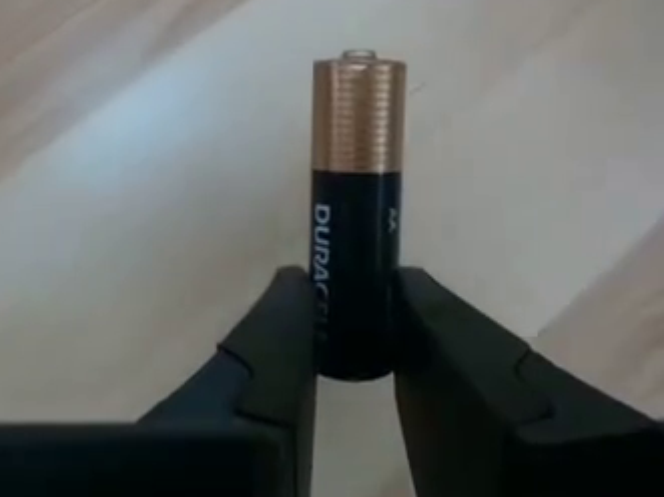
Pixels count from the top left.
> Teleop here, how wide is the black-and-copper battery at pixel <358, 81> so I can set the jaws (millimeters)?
13
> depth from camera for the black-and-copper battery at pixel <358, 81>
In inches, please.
3.7
